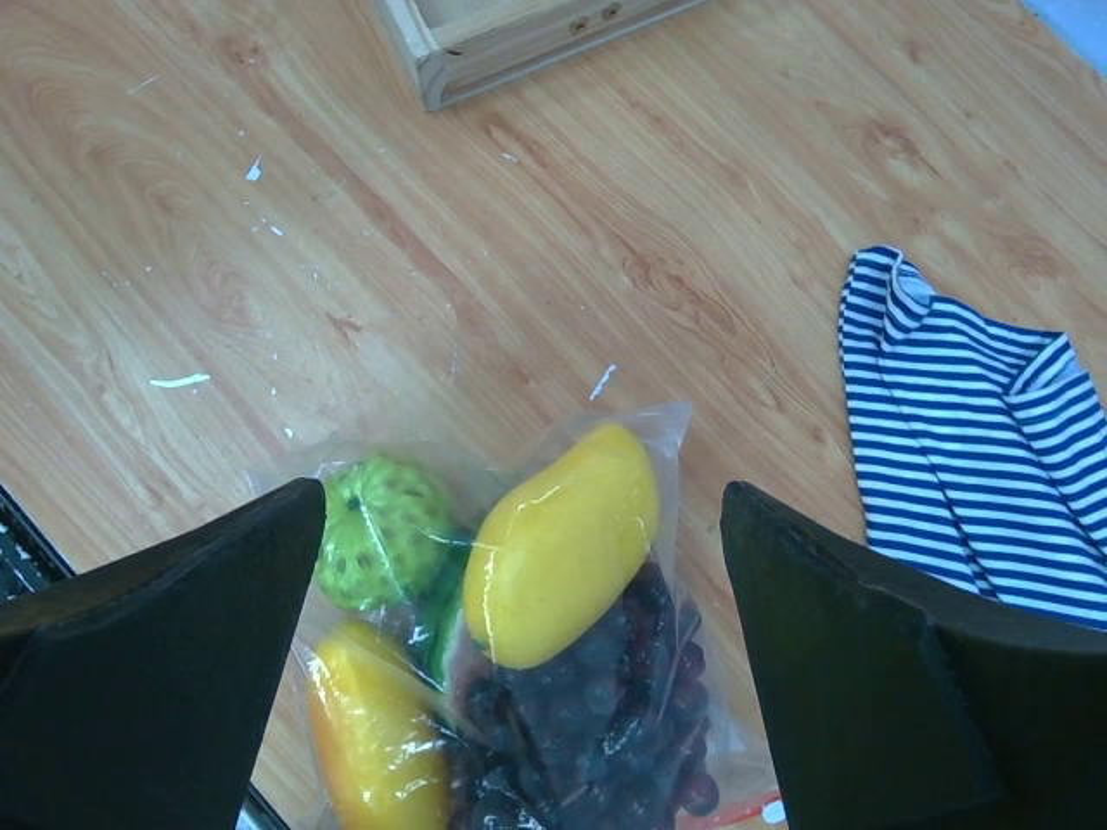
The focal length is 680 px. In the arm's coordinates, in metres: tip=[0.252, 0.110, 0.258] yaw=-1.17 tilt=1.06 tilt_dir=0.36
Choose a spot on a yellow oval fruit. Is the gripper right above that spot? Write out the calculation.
Yellow oval fruit: at (563, 543)
Where the gripper would land: (505, 518)
Error right in the picture: about 0.024 m
Error up in the picture: about -0.010 m
Picture right, in the arm's axes = (cos(yaw), sin(yaw)) = (cos(-1.17), sin(-1.17)) = (0.390, -0.921)
Picture up, in the arm's axes = (-sin(yaw), cos(yaw)) = (0.921, 0.390)
Move = error right * picture right + error up * picture up = 0.024 * (0.390, -0.921) + (-0.010) * (0.921, 0.390) = (0.000, -0.026) m
Goal = tip + move = (0.252, 0.110) + (0.000, -0.026) = (0.252, 0.084) m
Length of the move = sqrt(0.000^2 + (-0.026)^2) = 0.026 m
Lined up (within 0.02 m)? 0.026 >= 0.02, so no
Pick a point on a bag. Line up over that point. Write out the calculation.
Bag: at (505, 647)
Where the gripper would land: (505, 518)
Error right in the picture: about 0.001 m
Error up in the picture: about -0.052 m
Picture right, in the arm's axes = (cos(yaw), sin(yaw)) = (cos(-1.17), sin(-1.17)) = (0.390, -0.921)
Picture up, in the arm's axes = (-sin(yaw), cos(yaw)) = (0.921, 0.390)
Move = error right * picture right + error up * picture up = 0.001 * (0.390, -0.921) + (-0.052) * (0.921, 0.390) = (-0.048, -0.021) m
Goal = tip + move = (0.252, 0.110) + (-0.048, -0.021) = (0.204, 0.089) m
Length of the move = sqrt((-0.048)^2 + (-0.021)^2) = 0.052 m
Lined up before the move (within 0.02 m)? 0.052 >= 0.02, so no
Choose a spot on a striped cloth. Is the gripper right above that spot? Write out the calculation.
Striped cloth: at (978, 427)
Where the gripper would land: (505, 518)
Error right in the picture: about 0.277 m
Error up in the picture: about 0.056 m
Picture right, in the arm's axes = (cos(yaw), sin(yaw)) = (cos(-1.17), sin(-1.17)) = (0.390, -0.921)
Picture up, in the arm's axes = (-sin(yaw), cos(yaw)) = (0.921, 0.390)
Move = error right * picture right + error up * picture up = 0.277 * (0.390, -0.921) + 0.056 * (0.921, 0.390) = (0.160, -0.233) m
Goal = tip + move = (0.252, 0.110) + (0.160, -0.233) = (0.412, -0.123) m
Length of the move = sqrt(0.160^2 + (-0.233)^2) = 0.283 m
Lined up (within 0.02 m)? 0.283 >= 0.02, so no
